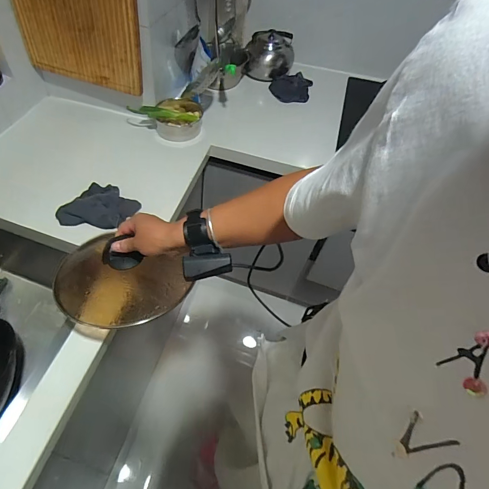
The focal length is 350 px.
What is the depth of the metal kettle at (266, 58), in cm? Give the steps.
Edge pixels: (269, 29), (269, 81)
Physical span ≈ 18.2 cm
Span in the image = 81 - 29 = 52 px
Distance from the camera = focal length × physical span / span in the image = 350 × 18.2 / 52 = 122.5 cm
